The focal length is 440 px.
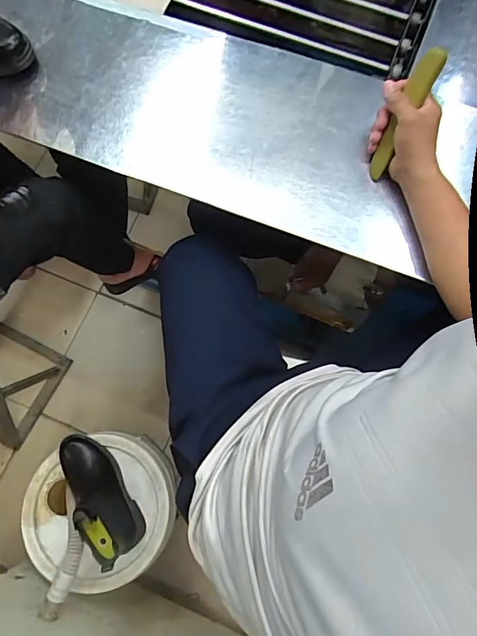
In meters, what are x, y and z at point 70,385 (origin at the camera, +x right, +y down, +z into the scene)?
(-0.494, 0.200, 1.290)

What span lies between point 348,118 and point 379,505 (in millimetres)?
629

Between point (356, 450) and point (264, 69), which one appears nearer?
point (356, 450)

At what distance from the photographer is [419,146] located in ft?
1.862

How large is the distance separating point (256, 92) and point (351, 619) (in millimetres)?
690

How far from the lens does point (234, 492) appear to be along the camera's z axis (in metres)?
0.430

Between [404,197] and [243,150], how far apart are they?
24.6 cm

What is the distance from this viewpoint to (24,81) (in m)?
0.706

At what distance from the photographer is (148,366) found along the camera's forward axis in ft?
4.370

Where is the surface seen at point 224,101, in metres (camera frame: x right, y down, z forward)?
(-0.022, -0.334, 0.675)

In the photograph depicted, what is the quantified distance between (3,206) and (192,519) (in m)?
0.534

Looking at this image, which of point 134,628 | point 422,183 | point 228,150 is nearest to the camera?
point 422,183

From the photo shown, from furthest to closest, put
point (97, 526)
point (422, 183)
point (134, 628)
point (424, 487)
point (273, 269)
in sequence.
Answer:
1. point (273, 269)
2. point (134, 628)
3. point (97, 526)
4. point (422, 183)
5. point (424, 487)

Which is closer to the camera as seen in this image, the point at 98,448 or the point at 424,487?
the point at 424,487

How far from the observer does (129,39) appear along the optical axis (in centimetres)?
71.5

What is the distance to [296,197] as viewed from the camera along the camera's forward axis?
631 mm

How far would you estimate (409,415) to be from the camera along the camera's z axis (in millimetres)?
240

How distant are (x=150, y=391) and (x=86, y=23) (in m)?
0.911

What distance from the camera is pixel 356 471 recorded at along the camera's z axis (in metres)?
0.229

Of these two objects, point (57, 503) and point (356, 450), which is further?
point (57, 503)

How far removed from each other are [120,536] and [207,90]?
773 mm

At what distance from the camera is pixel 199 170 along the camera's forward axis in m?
0.645

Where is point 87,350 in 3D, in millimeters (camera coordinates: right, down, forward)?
(-455, 99, 1324)
